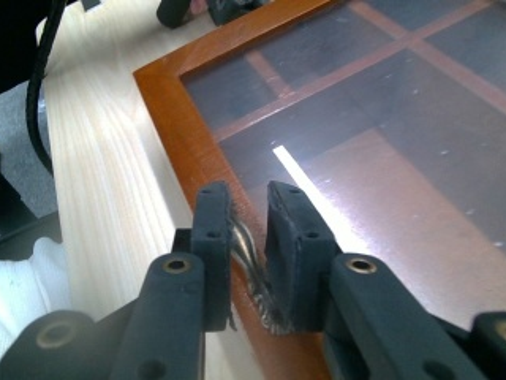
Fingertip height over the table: 77 millimeters
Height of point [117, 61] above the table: 0 millimeters
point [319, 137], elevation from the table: 18 millimeters
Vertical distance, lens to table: 174 millimeters
